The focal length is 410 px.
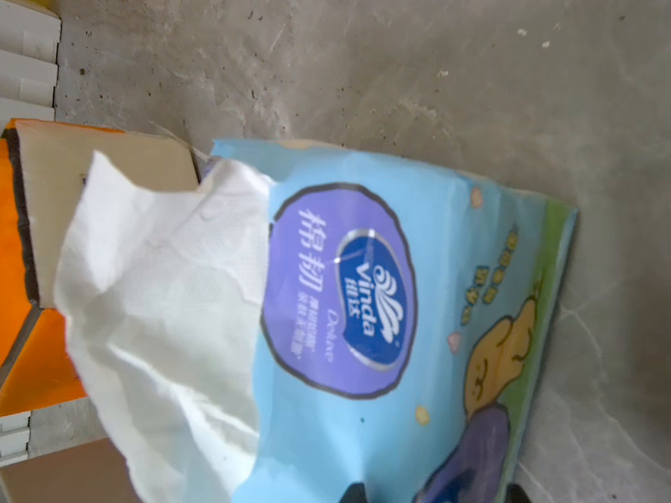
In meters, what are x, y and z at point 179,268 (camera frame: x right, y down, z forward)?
(-0.043, 0.005, 0.132)

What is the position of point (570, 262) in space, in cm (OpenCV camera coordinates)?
(6.9, 0.3, 10.8)

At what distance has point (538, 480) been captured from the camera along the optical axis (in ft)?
0.375

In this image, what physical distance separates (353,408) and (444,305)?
0.031 m

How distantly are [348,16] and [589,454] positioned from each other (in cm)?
17.7

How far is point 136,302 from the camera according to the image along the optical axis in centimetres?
13.7

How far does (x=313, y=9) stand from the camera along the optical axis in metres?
0.194

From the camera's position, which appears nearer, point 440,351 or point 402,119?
point 440,351

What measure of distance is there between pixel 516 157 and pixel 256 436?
0.108 m

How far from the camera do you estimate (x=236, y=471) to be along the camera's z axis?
4.62 inches

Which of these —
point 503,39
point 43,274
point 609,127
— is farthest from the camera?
point 43,274

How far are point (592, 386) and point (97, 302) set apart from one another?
0.150 meters

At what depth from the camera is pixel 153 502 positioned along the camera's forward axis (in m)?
0.131

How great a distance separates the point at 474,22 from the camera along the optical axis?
0.436 ft

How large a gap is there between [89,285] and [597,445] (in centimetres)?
15.8

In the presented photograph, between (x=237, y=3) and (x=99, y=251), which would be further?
(x=237, y=3)

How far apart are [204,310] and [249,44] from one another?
0.154 m

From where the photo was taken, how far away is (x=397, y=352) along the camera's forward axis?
8.4 cm

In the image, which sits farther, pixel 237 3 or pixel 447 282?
pixel 237 3

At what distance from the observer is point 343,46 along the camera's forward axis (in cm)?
17.9

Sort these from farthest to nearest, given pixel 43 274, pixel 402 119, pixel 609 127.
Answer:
pixel 43 274 → pixel 402 119 → pixel 609 127

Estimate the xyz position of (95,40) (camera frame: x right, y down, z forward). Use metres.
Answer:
(-0.191, -0.163, 0.402)

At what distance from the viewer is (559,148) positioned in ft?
0.364
